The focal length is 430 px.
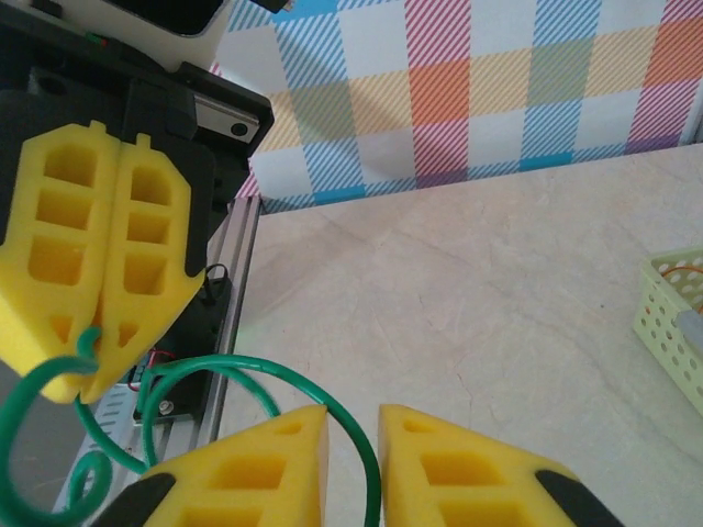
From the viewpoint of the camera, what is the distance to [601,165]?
2.085 feet

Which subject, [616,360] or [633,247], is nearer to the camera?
[616,360]

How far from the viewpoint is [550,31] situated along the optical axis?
23.15 inches

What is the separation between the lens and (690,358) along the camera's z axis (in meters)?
0.333

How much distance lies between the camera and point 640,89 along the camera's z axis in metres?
0.646

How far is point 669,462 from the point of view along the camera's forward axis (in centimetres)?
31.8

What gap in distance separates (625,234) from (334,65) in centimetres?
43.6

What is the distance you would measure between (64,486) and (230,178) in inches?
14.96

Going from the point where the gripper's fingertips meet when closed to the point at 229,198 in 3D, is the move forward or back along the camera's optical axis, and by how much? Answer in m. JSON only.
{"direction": "forward", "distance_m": 0.076}

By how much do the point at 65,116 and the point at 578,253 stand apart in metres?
0.524

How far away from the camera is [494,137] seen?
684 millimetres

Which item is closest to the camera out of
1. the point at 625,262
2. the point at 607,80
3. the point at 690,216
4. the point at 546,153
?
the point at 625,262

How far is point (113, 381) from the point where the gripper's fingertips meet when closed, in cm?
5.7

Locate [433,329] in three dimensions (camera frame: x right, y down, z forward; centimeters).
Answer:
(9.1, 6.8, 45.0)

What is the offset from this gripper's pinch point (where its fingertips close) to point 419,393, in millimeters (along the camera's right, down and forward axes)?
(65, 83, 303)

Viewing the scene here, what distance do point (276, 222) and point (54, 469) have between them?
40.0 centimetres

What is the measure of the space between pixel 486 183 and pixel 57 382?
0.634 meters

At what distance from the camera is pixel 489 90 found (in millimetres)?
636

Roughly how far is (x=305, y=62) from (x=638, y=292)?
19.67 inches

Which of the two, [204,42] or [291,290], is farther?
[291,290]

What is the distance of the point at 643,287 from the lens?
37.6 centimetres

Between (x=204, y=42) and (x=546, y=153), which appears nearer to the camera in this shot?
(x=204, y=42)

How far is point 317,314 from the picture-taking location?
494 millimetres

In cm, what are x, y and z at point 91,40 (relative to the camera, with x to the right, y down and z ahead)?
(-7.1, -6.2, 11.9)

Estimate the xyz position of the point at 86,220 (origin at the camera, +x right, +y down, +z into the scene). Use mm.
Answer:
(-62, -11, 103)

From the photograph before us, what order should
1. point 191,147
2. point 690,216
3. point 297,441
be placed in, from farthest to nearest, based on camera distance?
point 690,216, point 191,147, point 297,441

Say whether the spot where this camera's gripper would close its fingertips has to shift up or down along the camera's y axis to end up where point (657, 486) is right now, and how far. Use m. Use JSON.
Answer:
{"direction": "down", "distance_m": 0.124}
